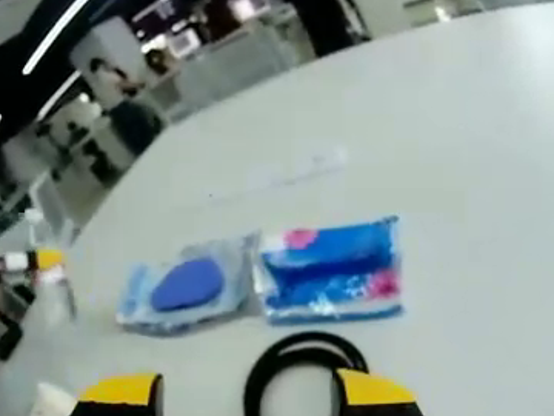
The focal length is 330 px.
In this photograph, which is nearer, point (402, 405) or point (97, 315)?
point (402, 405)

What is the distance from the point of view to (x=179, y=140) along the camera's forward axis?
93.8cm

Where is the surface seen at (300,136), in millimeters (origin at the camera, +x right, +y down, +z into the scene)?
(43, -124, 558)

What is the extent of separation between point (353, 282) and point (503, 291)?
0.13 m

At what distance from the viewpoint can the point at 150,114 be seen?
337.0cm

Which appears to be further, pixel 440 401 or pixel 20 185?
pixel 20 185

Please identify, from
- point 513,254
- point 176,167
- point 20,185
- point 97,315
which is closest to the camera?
point 513,254

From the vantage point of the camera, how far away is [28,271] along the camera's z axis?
33.2 centimetres

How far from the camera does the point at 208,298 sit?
340 mm

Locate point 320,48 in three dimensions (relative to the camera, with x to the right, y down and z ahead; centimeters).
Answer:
(39.7, -134.4, 251.1)

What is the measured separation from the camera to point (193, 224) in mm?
505

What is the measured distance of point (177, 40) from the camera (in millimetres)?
3286

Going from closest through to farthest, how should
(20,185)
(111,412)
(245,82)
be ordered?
(111,412) < (245,82) < (20,185)

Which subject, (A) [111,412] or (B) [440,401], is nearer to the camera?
(A) [111,412]

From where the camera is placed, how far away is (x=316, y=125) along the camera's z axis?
0.56 m

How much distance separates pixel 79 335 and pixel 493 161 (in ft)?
2.03

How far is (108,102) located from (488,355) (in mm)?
3983

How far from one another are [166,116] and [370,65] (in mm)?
2412

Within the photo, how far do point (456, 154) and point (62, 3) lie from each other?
457.6 cm

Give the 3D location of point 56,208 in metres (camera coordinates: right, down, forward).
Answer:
(-1.174, -0.013, 1.457)

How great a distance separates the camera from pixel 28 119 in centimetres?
378.1

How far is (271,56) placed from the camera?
1.03 metres

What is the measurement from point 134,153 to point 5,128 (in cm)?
239.4
